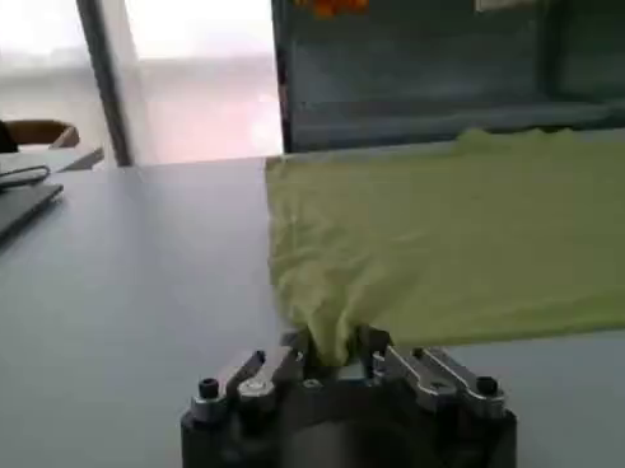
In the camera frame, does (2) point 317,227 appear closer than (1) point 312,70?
Yes

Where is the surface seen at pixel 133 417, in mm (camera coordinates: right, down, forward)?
(-81, 83, 188)

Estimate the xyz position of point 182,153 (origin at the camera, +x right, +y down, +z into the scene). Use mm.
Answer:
(-549, -342, 1777)

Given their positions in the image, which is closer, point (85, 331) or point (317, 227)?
point (85, 331)

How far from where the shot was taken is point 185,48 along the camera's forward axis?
161.0 centimetres

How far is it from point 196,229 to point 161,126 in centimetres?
150.3

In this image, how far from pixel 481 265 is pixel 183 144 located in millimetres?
1653

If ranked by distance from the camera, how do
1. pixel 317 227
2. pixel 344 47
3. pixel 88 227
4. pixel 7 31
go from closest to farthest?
pixel 317 227, pixel 88 227, pixel 344 47, pixel 7 31

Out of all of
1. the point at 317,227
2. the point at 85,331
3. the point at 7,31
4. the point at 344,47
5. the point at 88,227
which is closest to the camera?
the point at 85,331

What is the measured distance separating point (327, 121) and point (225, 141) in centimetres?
65.7

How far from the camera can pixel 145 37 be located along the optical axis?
1.596 meters

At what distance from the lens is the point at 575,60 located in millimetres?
1424

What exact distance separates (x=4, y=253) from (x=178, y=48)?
1.461 metres

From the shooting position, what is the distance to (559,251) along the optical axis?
1.003 ft

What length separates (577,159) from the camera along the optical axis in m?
0.512

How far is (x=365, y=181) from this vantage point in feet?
1.589

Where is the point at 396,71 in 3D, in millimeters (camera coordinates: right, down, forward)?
(295, -569, 1478)

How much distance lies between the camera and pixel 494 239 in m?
0.329

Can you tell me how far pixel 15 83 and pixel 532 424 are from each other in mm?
2089

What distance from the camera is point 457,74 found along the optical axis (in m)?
1.494

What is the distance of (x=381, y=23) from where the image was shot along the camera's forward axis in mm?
1411

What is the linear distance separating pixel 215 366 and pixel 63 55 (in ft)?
6.117

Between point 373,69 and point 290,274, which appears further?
point 373,69
